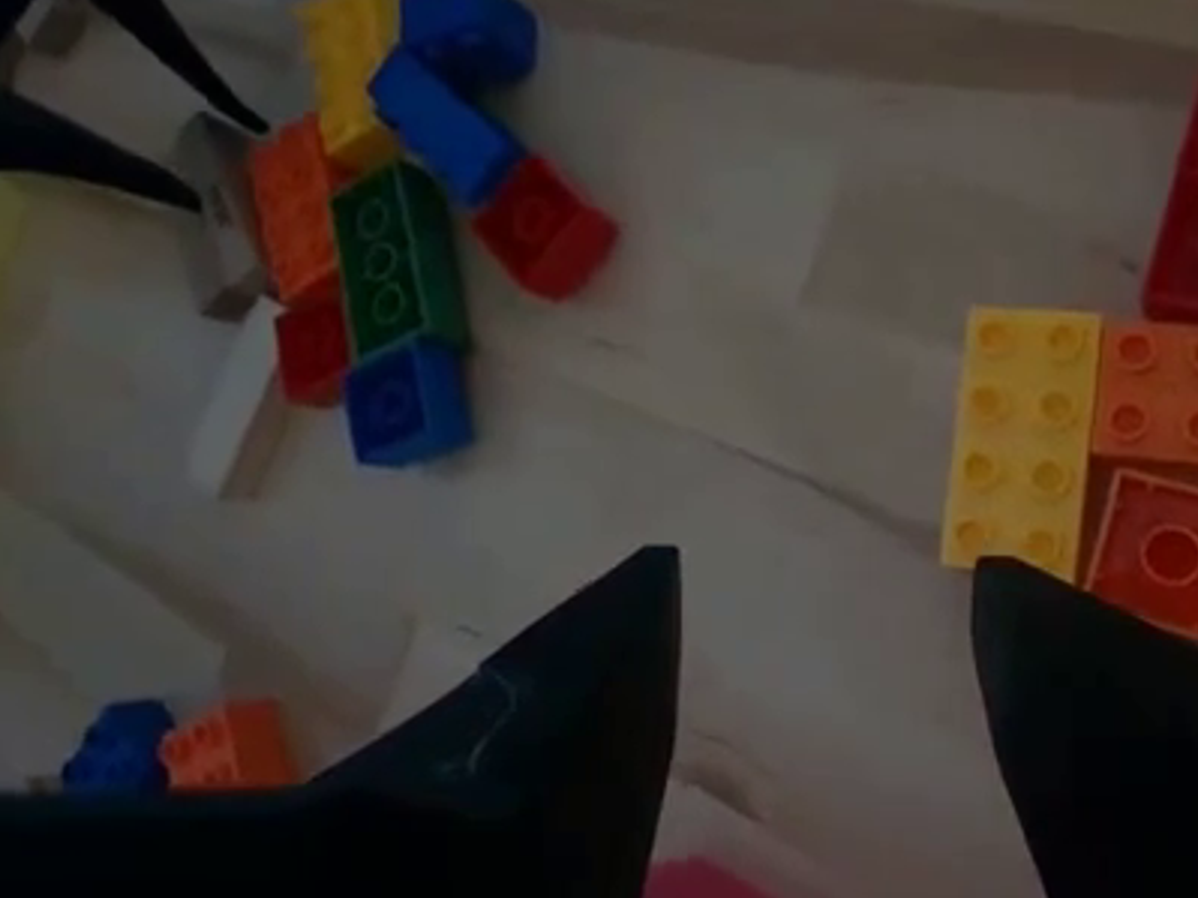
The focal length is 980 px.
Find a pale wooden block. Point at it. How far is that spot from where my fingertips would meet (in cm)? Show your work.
Where the fingertips would meet: pixel (841, 585), depth ~ 10.9 cm
Pale wooden block: pixel (244, 415), depth ~ 34.9 cm
Ahead = object depth - fingertip depth = 34.9 - 10.9 = 24.0 cm
Right of the fingertips ~ -19.1 cm
Down from the fingertips ~ -1.9 cm
Total distance = sqrt(ahead**2 + right**2 + down**2) = sqrt(24.0**2 + (-19.1)**2 + (-1.9)**2) = 30.7 cm
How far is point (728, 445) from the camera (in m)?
0.286
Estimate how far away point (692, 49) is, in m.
0.311
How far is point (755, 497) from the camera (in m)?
0.280
